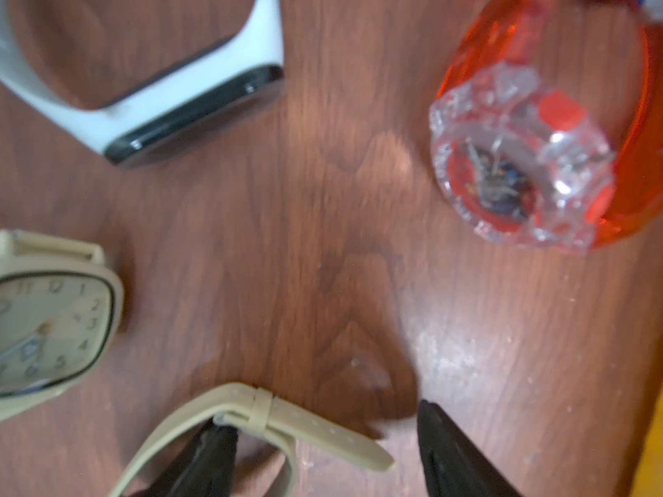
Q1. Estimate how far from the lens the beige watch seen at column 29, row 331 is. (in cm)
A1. about 6.4 cm

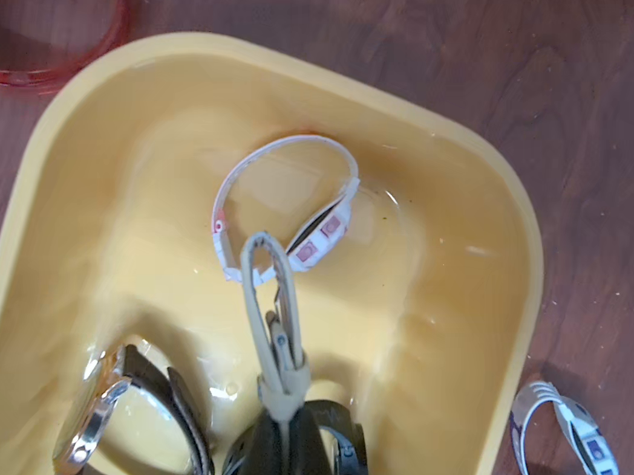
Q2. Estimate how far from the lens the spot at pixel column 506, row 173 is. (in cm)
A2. about 13.5 cm

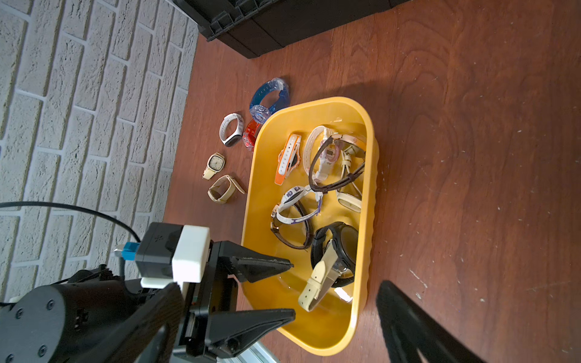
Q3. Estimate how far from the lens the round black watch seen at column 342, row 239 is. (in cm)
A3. about 21.9 cm

